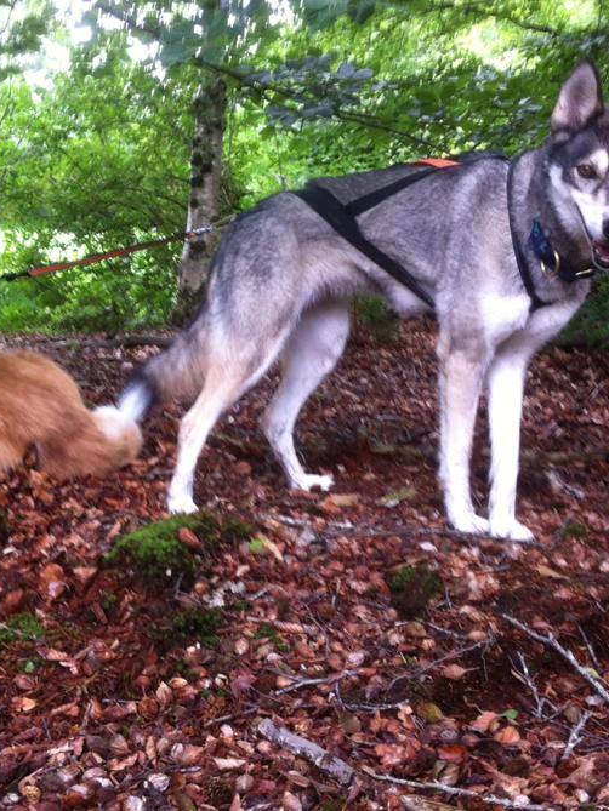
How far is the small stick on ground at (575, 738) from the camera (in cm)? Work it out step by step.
Edges: (586, 710), (565, 760)
True size: about 15.1 cm
Apparent size = sqrt((586 - 565)^2 + (760 - 710)^2) = 54 px
Focal length: about 940 px
Depth = focal length * true size / apparent size = 940 * 15.1 / 54 = 262.9 cm
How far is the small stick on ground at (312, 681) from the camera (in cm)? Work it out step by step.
Edges: (276, 689), (358, 673)
True size: about 25.6 cm
Apparent size = sqrt((358 - 276)^2 + (689 - 673)^2) = 84 px
Depth = focal length * true size / apparent size = 940 * 25.6 / 84 = 286.5 cm
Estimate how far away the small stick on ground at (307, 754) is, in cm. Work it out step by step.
Edges: (258, 723), (355, 780)
True size: about 30.9 cm
Apparent size = sqrt((355 - 258)^2 + (780 - 723)^2) = 113 px
Depth = focal length * true size / apparent size = 940 * 30.9 / 113 = 257.0 cm
